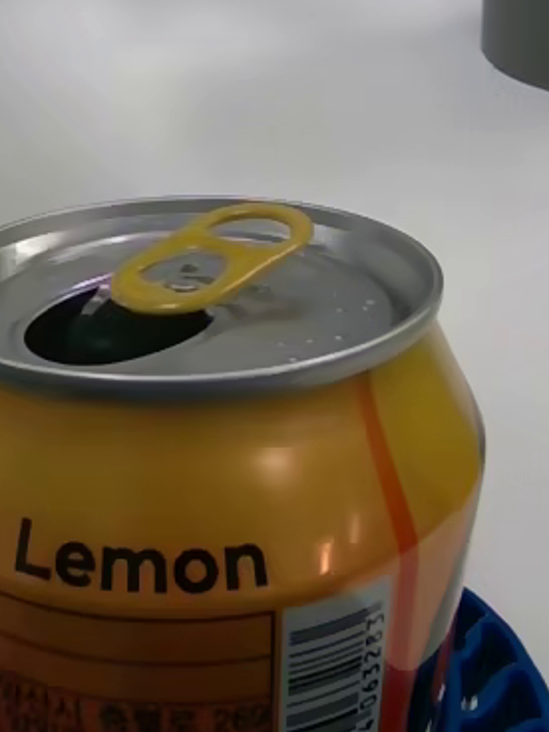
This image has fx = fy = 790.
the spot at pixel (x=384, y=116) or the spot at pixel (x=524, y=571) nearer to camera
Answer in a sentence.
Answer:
That would be the spot at pixel (x=524, y=571).
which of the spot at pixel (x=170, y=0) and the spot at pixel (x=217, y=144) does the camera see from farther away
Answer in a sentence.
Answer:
My answer is the spot at pixel (x=170, y=0).
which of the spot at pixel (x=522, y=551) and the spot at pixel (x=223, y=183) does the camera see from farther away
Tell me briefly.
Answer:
the spot at pixel (x=223, y=183)
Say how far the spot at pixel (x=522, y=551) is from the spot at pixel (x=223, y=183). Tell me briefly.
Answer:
Roughly 9.3 inches in a straight line.
